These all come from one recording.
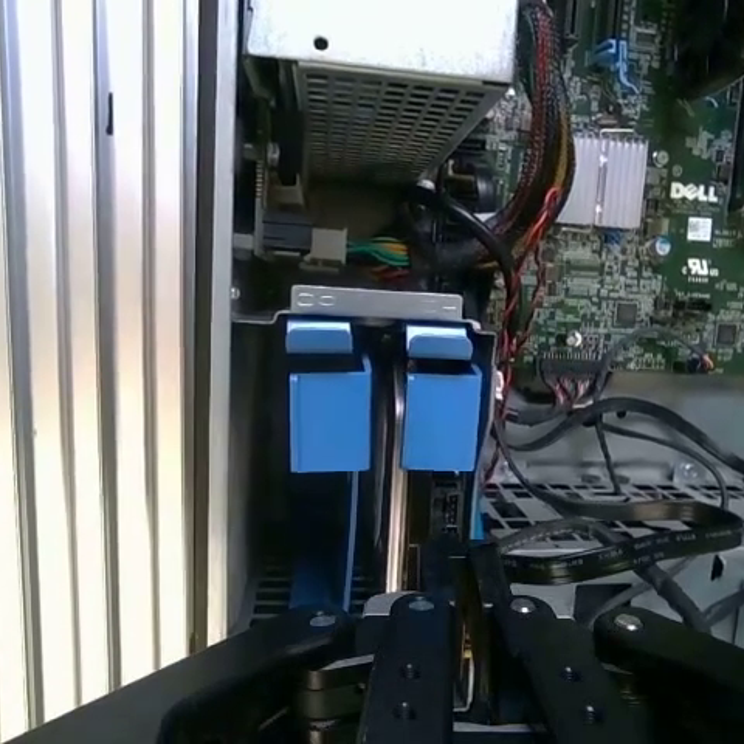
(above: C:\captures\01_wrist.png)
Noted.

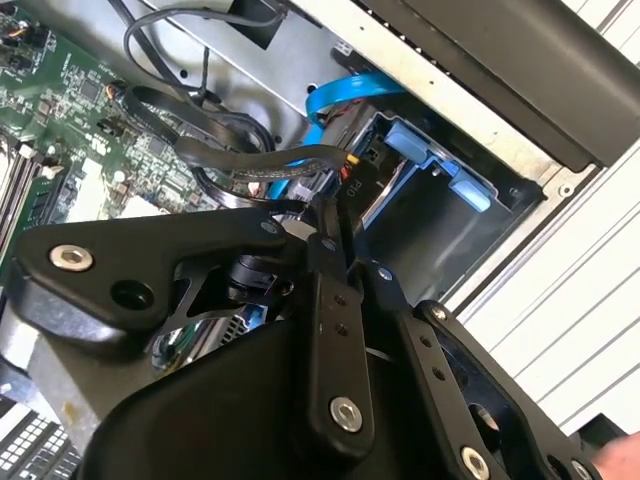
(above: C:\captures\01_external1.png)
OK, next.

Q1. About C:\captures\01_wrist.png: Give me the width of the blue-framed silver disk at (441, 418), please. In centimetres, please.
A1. 2.0 centimetres

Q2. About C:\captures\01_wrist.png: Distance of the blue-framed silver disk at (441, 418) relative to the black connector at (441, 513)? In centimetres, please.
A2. 2.9 centimetres

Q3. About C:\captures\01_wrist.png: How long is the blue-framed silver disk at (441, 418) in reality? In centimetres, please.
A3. 3.8 centimetres

